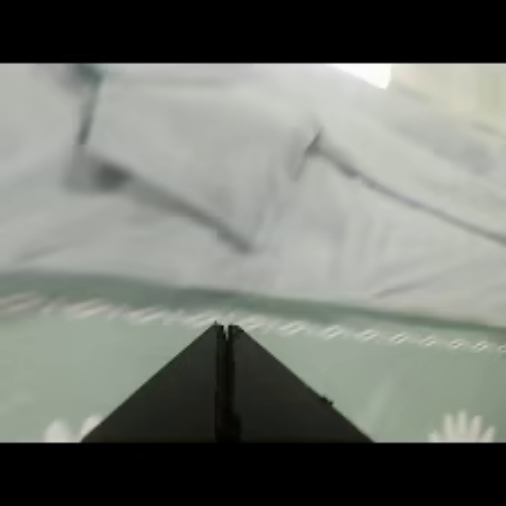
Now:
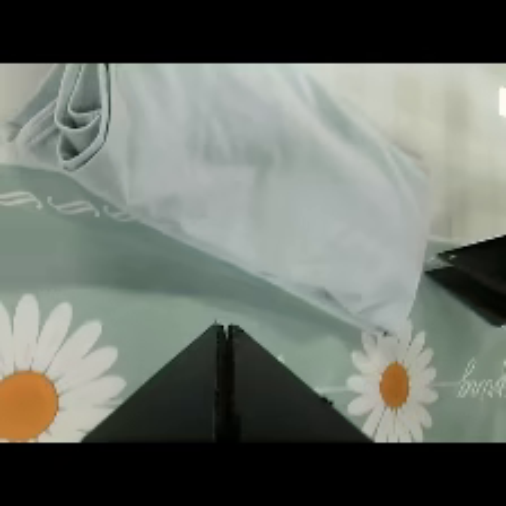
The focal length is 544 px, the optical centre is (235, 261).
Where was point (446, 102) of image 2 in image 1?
out of view
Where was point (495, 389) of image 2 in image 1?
out of view
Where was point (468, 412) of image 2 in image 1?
out of view
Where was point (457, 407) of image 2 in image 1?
out of view
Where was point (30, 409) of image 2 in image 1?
out of view
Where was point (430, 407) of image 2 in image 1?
out of view
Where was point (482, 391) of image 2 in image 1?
out of view
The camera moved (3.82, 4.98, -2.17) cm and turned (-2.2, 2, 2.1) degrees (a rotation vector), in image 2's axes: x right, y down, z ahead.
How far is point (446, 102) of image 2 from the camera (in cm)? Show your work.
In image 1: out of view, so can't triangulate
Depth ≈ 53.6 cm
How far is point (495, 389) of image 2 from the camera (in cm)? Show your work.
In image 1: out of view, so can't triangulate
Depth ≈ 55.4 cm
